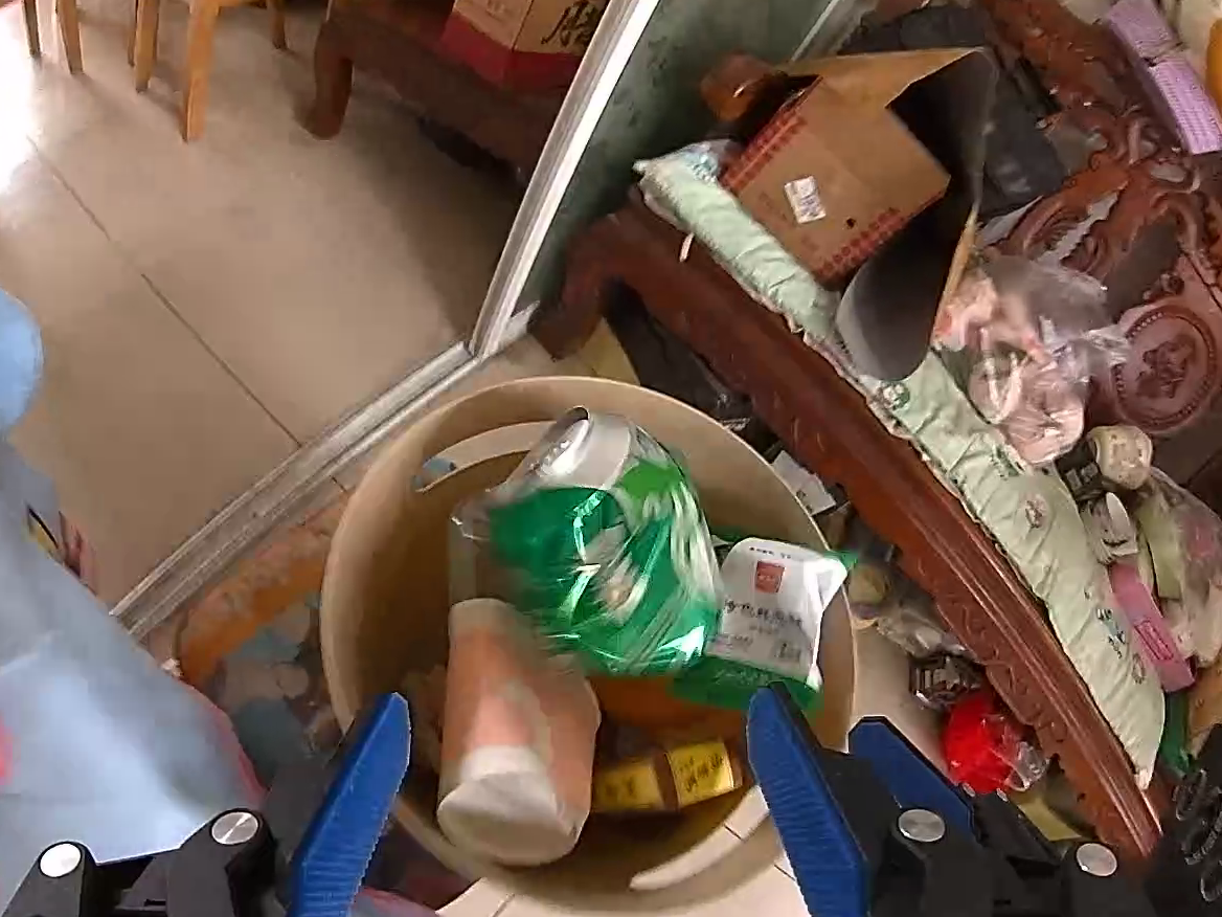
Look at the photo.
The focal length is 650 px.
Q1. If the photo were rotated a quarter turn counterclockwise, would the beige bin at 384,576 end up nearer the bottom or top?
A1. bottom

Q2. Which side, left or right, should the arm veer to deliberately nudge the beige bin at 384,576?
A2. left

